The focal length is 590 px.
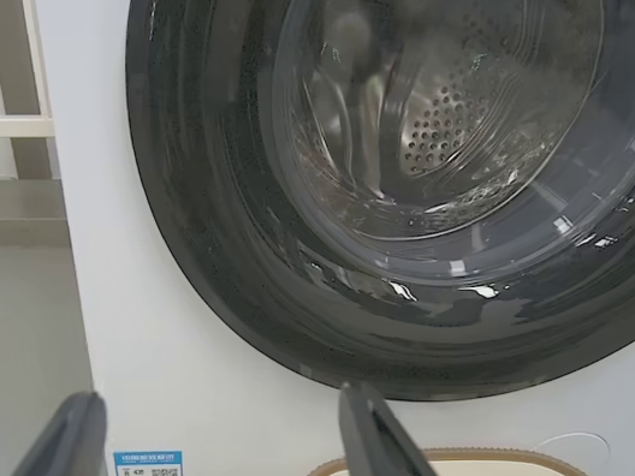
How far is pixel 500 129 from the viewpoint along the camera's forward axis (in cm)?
50.7

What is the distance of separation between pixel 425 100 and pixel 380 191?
0.077 m

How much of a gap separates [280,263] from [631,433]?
1.443ft

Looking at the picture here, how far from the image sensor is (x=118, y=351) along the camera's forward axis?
46.9cm

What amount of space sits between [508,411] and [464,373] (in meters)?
0.119

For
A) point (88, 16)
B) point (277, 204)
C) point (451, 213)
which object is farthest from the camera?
point (451, 213)

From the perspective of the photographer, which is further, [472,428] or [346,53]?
[472,428]

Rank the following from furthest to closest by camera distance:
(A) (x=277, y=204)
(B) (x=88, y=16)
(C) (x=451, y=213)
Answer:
(C) (x=451, y=213), (A) (x=277, y=204), (B) (x=88, y=16)

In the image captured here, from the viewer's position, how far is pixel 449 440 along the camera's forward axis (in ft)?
1.932

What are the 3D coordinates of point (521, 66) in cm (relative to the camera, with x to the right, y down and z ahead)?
(15.1, -12.7, 48.6)

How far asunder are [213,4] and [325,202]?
0.171m

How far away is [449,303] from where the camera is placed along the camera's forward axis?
48.9 centimetres

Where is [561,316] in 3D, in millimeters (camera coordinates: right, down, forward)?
(190, 64, 494)

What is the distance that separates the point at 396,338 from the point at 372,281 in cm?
4.9

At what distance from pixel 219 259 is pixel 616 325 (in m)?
0.322

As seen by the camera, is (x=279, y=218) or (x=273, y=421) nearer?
(x=279, y=218)

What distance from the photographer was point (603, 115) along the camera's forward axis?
50.0 centimetres

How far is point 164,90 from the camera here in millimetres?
366

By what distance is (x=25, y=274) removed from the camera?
3.499 feet

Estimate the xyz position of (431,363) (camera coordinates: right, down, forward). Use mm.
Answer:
(91, 103, 493)

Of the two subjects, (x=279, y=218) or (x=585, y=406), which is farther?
(x=585, y=406)

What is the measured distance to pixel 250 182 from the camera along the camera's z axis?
419 millimetres

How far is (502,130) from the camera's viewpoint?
1.668ft
